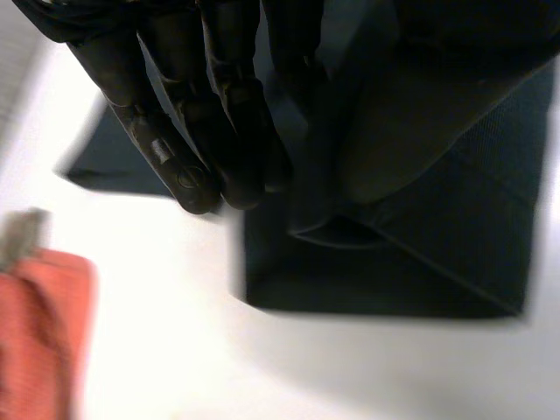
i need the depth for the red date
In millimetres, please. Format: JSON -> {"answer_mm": null}
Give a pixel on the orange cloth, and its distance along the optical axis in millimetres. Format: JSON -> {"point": [36, 332], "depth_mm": 302}
